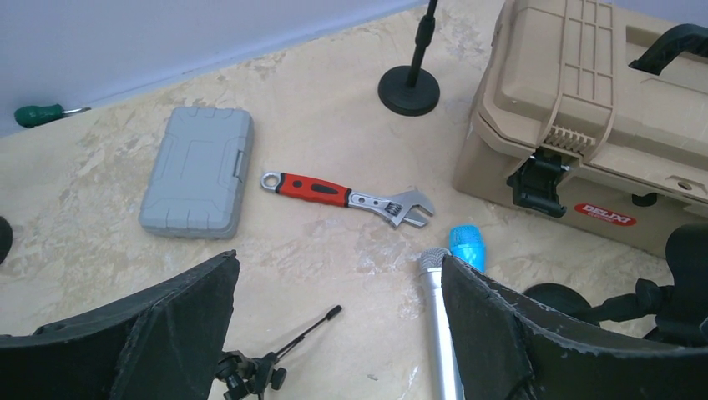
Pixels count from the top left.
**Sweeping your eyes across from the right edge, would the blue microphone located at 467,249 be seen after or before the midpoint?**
Before.

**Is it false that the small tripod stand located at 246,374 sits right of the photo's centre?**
Yes.

